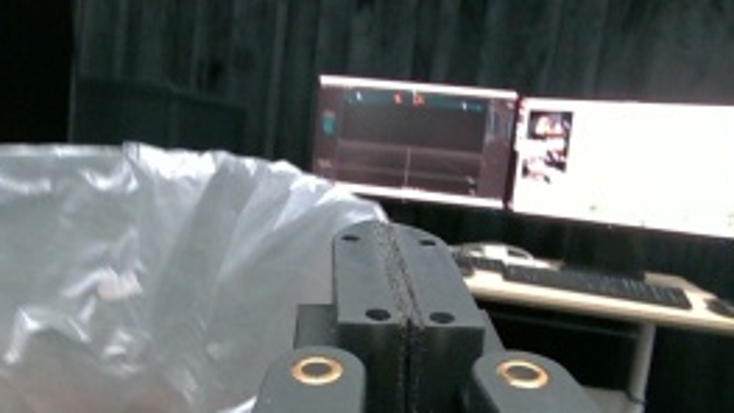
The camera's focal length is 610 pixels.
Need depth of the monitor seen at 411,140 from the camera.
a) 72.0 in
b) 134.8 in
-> a
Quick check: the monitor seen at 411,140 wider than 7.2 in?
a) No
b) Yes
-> b
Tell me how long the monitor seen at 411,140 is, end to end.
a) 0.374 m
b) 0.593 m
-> b
